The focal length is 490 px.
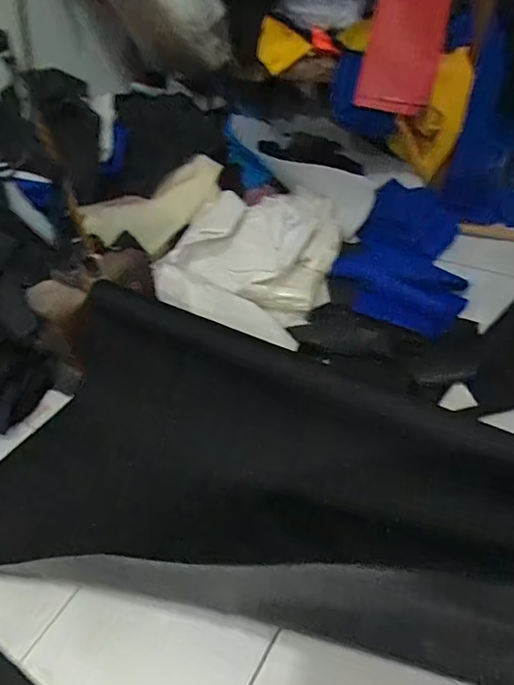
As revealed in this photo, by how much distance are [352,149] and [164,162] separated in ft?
2.785

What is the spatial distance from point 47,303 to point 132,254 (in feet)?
0.931

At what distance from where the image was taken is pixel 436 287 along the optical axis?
163.4 centimetres

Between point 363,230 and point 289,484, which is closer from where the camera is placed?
point 289,484

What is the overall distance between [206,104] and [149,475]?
4.622ft

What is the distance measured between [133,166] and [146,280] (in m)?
0.357

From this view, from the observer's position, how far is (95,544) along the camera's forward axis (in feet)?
4.463

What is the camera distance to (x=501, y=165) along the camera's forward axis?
180.4 cm

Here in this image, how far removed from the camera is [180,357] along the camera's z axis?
4.478 feet

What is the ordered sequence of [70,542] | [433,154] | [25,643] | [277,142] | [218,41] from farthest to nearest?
1. [277,142]
2. [433,154]
3. [218,41]
4. [70,542]
5. [25,643]

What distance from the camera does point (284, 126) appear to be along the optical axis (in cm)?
199.4

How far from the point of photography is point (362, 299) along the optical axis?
163.8 centimetres

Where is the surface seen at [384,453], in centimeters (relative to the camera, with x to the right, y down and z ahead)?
(32.6, 28.3, 126.3)

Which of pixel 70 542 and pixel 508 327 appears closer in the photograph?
pixel 70 542

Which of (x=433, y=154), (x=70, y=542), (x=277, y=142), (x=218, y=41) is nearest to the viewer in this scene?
(x=70, y=542)

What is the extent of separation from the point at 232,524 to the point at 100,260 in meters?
0.865

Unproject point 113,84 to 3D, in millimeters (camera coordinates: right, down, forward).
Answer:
(-621, -1110, 2093)

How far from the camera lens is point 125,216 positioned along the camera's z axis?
1487 millimetres

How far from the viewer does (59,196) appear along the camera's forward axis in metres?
1.405

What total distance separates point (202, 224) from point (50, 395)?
27.35 inches

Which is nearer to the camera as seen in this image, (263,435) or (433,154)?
(263,435)

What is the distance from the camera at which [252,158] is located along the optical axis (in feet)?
6.057

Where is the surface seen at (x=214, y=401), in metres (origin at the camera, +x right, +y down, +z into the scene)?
(-0.121, 0.166, 1.395)
